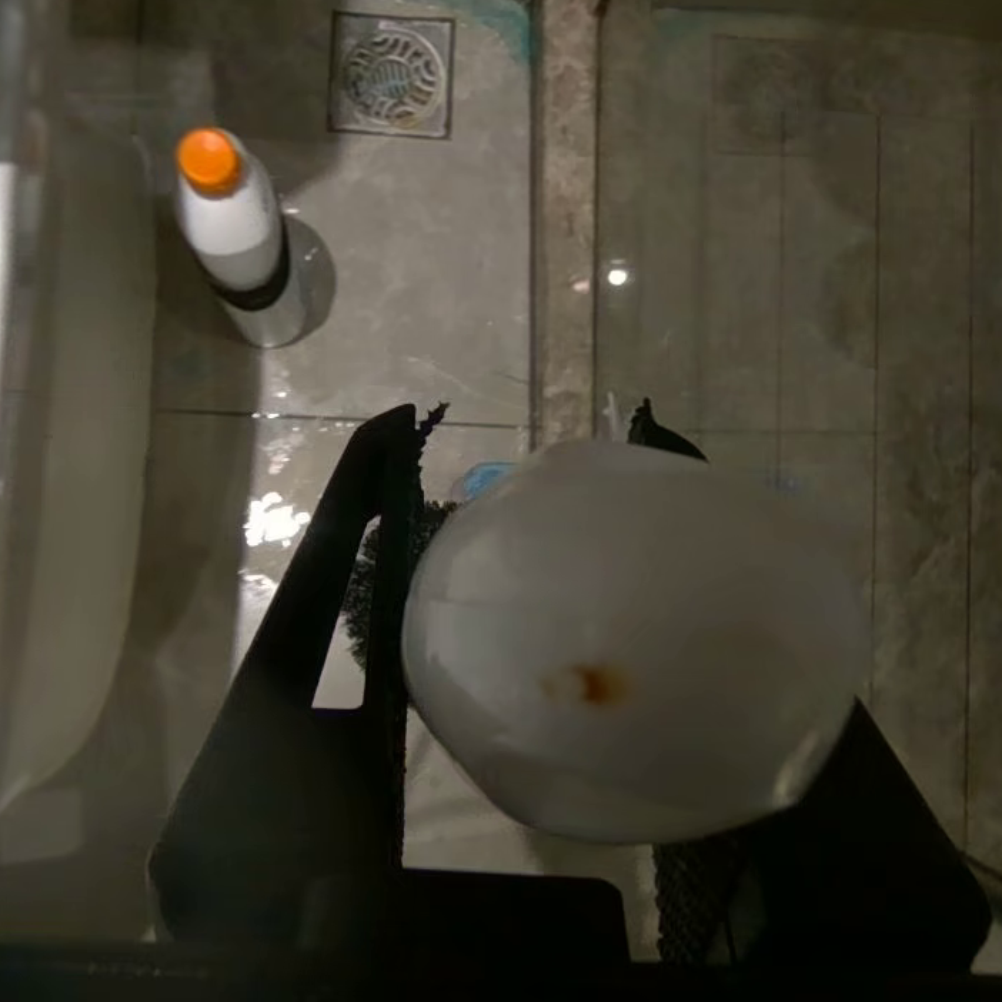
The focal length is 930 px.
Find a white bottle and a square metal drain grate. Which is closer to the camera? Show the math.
White bottle: pixel (236, 237), depth ≈ 51.6 cm
Square metal drain grate: pixel (391, 70), depth ≈ 75.9 cm
Depths: 51.6 < 75.9
Closer: white bottle
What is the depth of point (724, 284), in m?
0.75
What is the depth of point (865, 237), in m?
0.76
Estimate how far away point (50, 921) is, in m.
0.71
